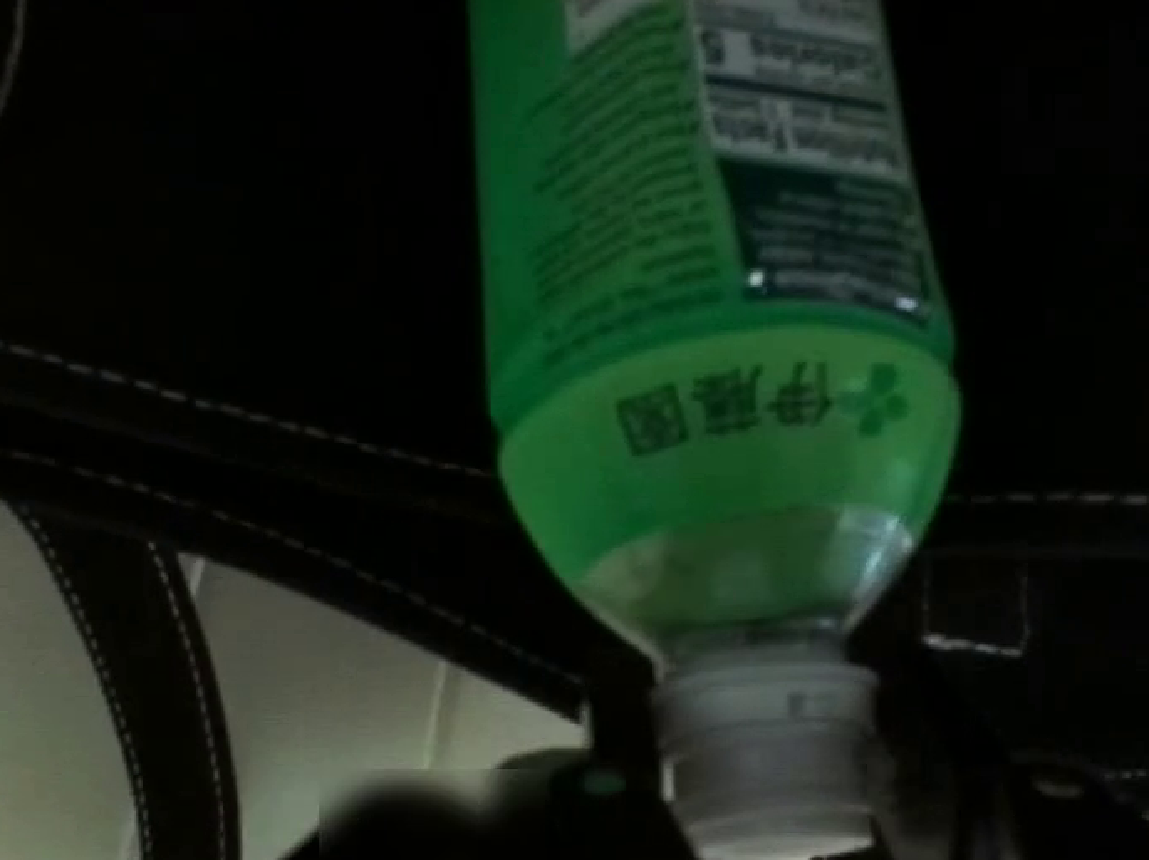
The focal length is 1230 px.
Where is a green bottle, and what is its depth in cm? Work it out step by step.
Pixel: (728, 371)
Edges: (496, 429), (961, 402)
Apparent size = sqrt((961 - 496)**2 + (429 - 402)**2) = 466 px
Real size ~ 5.9 cm
Distance = focal length * real size / apparent size = 1230 * 5.9 / 466 = 15.6 cm
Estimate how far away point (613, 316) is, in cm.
14.8
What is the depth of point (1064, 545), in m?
0.184
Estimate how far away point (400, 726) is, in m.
0.369
